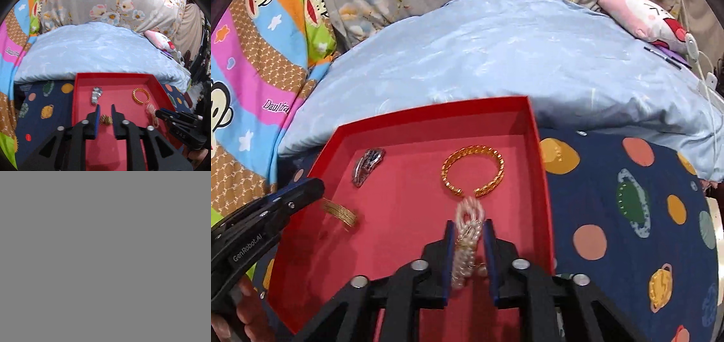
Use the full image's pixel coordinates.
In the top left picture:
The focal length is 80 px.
### Quick one: depth of the pink plush toy located at (161, 41)? Measure in mm.
Close to 628 millimeters.

### The light blue quilt located at (95, 48) is how far from the camera? Measure in mm.
It's about 322 millimeters away.

### I'd like the distance from the camera to the silver watch located at (96, 95). Measure in mm.
Around 194 millimeters.

### The red tray located at (155, 84) closer than the point at (102, 107)? (yes/no)
No.

### farther from camera: the point at (150, 74) or the point at (102, 106)?
The point at (150, 74) is farther.

### Which is the far one, the point at (91, 69) or the point at (43, 44)?
The point at (43, 44) is the farther one.

### Need depth of the point at (74, 75) from the camera. Measure in mm.
213 millimeters.

